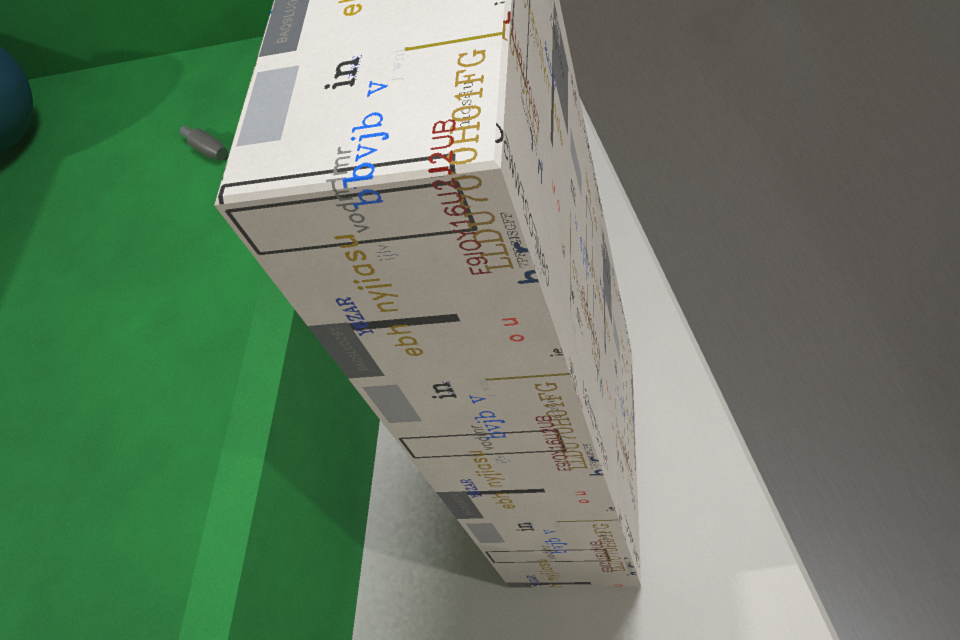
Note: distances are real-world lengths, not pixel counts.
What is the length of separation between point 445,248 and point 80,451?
0.892 feet

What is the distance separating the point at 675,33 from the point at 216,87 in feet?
4.688

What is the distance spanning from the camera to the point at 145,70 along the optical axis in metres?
0.473

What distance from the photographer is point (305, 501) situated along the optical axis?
253mm

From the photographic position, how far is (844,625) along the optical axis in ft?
3.486

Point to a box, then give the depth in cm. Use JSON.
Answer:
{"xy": [453, 261], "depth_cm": 12.7}

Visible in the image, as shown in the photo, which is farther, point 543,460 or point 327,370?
point 327,370

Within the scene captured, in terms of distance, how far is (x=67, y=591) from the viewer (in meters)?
0.308

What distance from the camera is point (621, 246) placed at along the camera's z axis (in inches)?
13.11

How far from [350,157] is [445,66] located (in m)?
0.020

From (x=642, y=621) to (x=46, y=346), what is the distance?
278 millimetres

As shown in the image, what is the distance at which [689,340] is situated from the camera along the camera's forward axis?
304mm

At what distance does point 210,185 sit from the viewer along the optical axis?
408 mm

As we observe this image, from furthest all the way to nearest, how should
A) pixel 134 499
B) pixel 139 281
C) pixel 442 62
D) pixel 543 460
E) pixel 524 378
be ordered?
pixel 139 281
pixel 134 499
pixel 543 460
pixel 524 378
pixel 442 62

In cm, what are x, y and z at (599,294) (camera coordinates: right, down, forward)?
(3.0, -0.6, 21.5)

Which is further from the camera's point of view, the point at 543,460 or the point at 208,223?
the point at 208,223

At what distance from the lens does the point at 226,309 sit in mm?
362

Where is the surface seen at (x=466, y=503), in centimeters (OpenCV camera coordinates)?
(-0.3, 4.5, 21.1)
